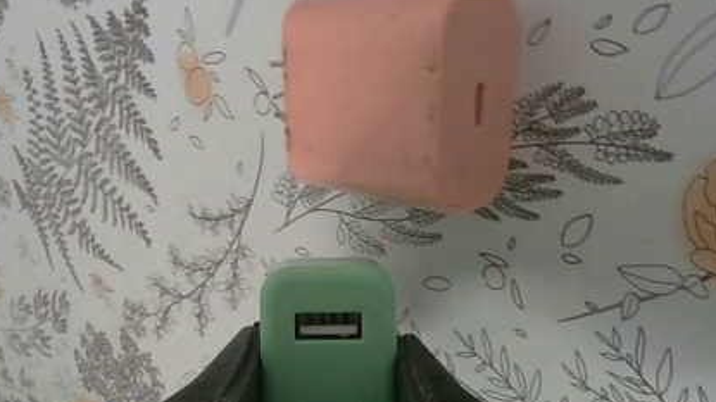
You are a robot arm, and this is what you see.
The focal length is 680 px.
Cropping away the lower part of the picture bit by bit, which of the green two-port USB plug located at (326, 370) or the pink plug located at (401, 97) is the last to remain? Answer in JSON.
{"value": "the pink plug"}
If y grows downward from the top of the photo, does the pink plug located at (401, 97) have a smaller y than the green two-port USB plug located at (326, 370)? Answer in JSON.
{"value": "yes"}
